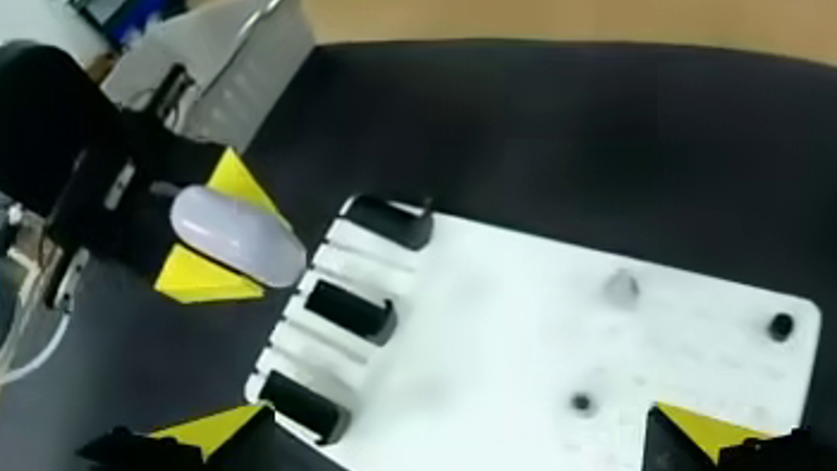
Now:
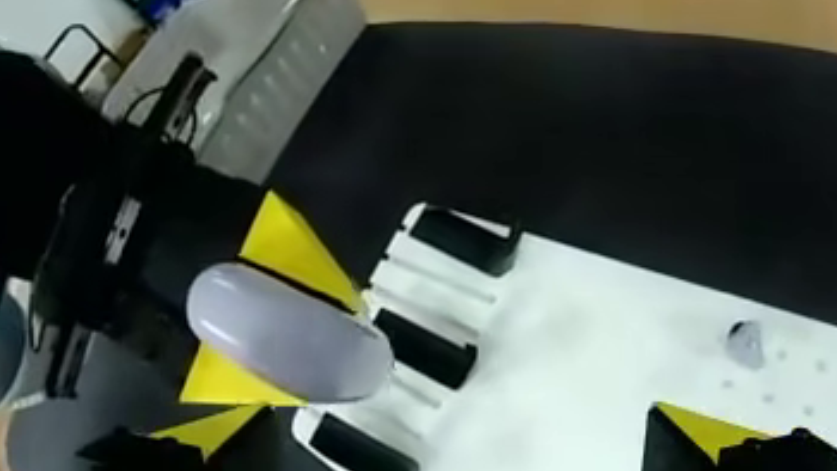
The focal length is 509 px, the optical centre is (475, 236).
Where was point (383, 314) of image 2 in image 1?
[321, 285]
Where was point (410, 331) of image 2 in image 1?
[342, 297]
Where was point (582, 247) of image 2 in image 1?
[493, 223]
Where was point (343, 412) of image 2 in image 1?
[286, 370]
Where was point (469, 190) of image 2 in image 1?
[401, 182]
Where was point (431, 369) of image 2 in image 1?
[357, 327]
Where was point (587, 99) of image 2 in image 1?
[501, 101]
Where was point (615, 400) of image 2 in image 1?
[524, 350]
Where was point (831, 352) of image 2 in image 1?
[710, 300]
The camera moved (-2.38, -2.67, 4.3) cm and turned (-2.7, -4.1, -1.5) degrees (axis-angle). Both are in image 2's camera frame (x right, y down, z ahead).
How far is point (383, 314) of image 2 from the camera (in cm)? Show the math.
Match in image 1: (321, 285)
Lens distortion: small
Corrected for the turn = (321, 285) rotated by (2.7, 4.1, 1.5) degrees = (360, 257)
Shift in y = 257 - 314 = -57 px
Pixels from centre = 257 - 236 = 21 px
Depth = (focal length · move down - pixels from centre · move ahead) / shift = (509 · (-2.67) - 21 · 4.3) / (-57) = (-1359.03 - 90.3) / (-57) = -1449.33 / (-57) = 25.4 cm
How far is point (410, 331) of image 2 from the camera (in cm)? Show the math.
Match in image 1: (342, 297)
Lens distortion: small
Corrected for the turn = (342, 297) rotated by (2.7, 4.1, 1.5) degrees = (380, 269)
Shift in y = 269 - 331 = -62 px
Pixels from centre = 269 - 236 = 33 px
Depth = (focal length · move down - pixels from centre · move ahead) / shift = (509 · (-2.67) - 33 · 4.3) / (-62) = (-1359.03 - 141.9) / (-62) = -1500.93 / (-62) = 24.2 cm
